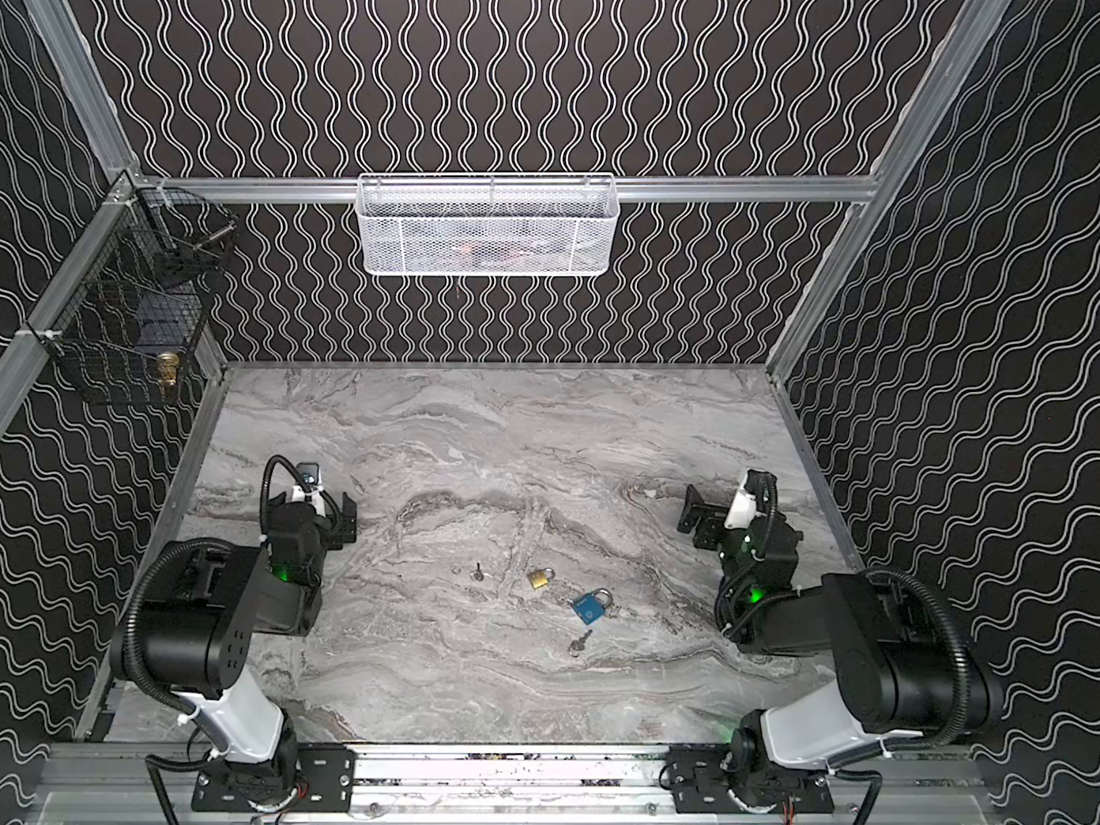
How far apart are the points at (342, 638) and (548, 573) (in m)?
0.33
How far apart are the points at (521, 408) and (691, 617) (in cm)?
47.8
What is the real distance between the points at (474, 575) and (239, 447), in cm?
50.6
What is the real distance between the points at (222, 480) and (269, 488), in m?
0.39
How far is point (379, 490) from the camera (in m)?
1.04
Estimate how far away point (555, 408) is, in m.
1.16
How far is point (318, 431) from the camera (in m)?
1.12
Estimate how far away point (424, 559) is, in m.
0.95
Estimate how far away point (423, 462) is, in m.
1.07
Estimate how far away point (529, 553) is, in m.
0.96
